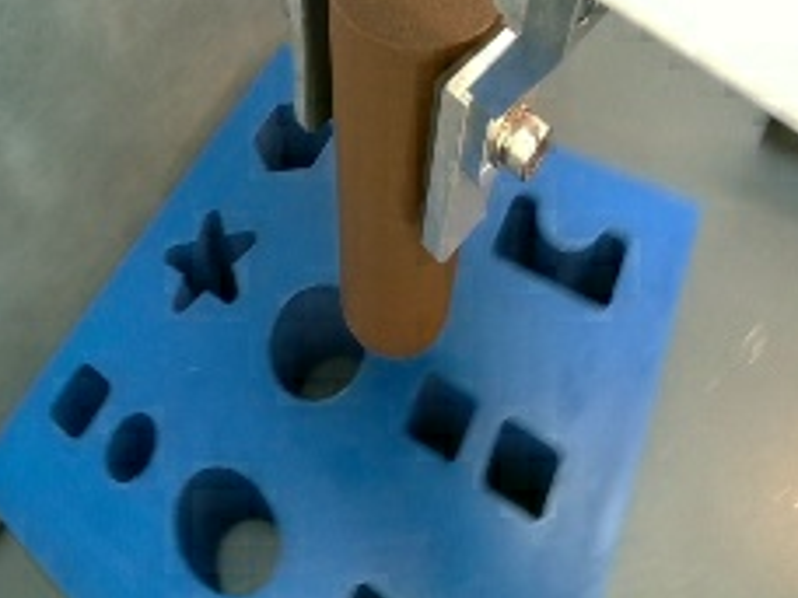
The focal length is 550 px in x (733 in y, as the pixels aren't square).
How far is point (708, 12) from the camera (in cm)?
6.3
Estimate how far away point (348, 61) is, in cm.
12.6
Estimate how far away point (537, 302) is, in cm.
22.5
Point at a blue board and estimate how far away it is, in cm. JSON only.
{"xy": [467, 498], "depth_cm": 19.4}
